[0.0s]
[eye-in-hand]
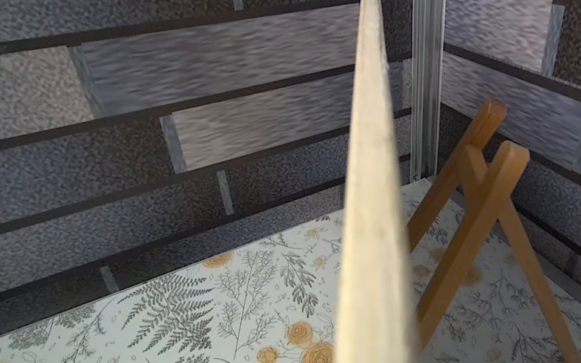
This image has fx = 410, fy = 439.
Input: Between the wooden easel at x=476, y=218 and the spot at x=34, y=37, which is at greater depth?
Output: spot at x=34, y=37
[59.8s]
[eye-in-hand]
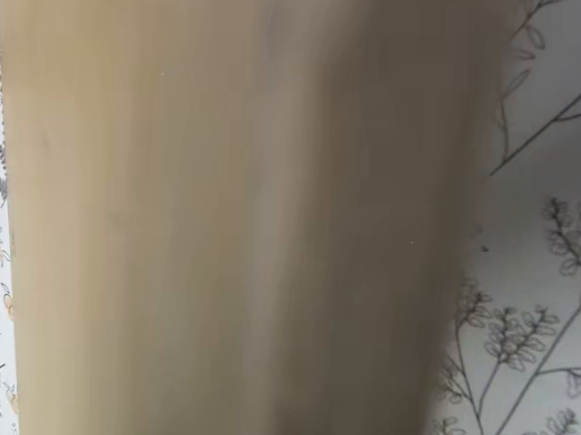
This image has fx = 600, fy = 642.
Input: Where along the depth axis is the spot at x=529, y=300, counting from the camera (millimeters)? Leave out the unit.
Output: 170
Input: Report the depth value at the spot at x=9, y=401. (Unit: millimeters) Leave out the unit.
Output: 334
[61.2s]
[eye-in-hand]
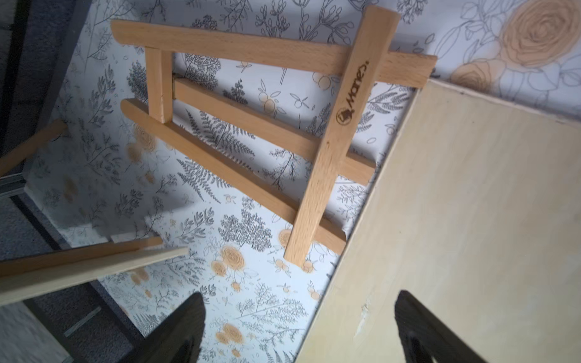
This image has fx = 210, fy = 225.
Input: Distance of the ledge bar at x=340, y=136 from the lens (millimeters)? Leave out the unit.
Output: 153
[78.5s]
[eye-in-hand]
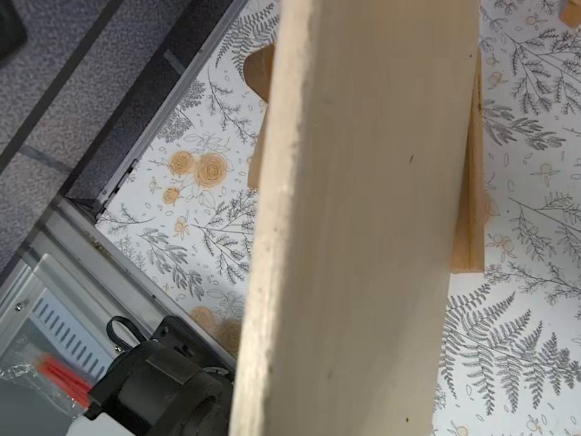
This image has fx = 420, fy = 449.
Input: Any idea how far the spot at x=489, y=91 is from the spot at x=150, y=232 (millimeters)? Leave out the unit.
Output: 395
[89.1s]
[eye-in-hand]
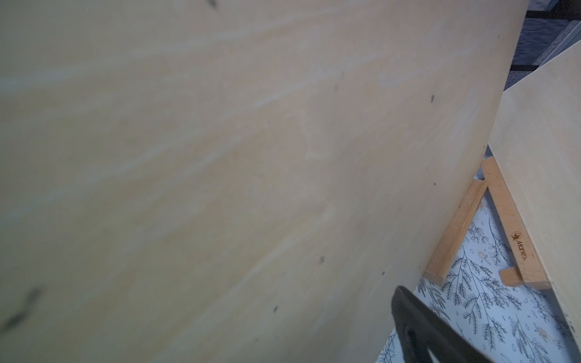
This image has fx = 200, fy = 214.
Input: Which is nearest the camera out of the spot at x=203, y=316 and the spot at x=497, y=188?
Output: spot at x=203, y=316
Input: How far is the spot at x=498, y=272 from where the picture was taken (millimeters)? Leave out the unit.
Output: 295
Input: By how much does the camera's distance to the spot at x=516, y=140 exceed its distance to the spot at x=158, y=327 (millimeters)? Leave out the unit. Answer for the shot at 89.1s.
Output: 278
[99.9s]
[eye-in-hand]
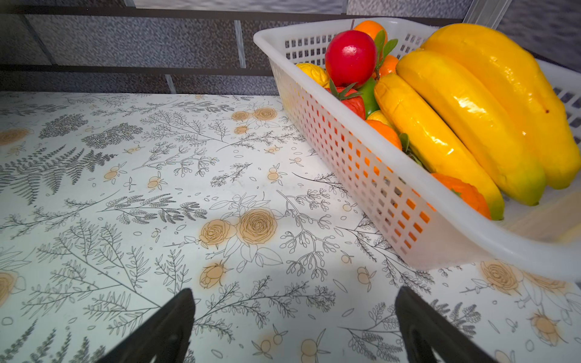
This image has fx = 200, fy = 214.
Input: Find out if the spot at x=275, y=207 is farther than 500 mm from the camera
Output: No.
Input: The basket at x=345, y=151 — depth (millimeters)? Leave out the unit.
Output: 181
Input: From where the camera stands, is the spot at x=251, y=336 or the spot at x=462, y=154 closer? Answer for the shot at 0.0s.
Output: spot at x=462, y=154
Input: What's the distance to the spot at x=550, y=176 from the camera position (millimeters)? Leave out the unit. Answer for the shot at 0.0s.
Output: 462
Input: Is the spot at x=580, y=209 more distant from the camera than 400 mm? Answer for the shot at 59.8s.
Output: No.
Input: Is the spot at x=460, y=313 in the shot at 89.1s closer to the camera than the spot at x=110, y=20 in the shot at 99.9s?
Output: Yes.
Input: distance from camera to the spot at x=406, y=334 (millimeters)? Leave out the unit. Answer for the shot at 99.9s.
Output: 88
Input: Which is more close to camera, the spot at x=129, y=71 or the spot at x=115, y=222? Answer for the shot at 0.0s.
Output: spot at x=129, y=71
